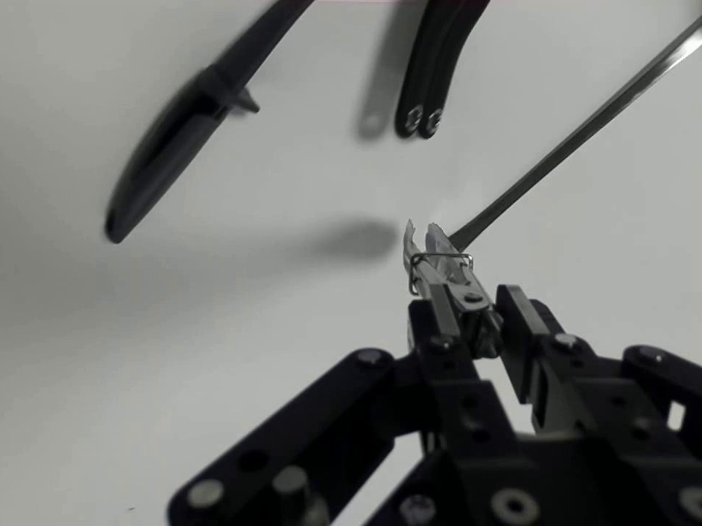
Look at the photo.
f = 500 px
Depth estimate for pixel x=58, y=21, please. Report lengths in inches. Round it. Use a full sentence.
In this image, the depth of pixel x=58, y=21 is roughly 11 in.
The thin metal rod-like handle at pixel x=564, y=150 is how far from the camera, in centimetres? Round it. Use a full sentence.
The camera is separated from the thin metal rod-like handle at pixel x=564, y=150 by 36 cm.
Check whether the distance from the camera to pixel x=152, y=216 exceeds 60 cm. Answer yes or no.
no
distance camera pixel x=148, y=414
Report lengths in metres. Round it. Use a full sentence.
The distance between the lens and pixel x=148, y=414 is 0.43 m.
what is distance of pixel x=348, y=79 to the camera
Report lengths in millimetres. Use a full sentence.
The range from the camera to pixel x=348, y=79 is 316 mm.
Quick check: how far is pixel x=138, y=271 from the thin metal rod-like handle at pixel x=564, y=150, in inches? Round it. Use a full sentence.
The Euclidean distance from pixel x=138, y=271 to the thin metal rod-like handle at pixel x=564, y=150 measures 13 in.
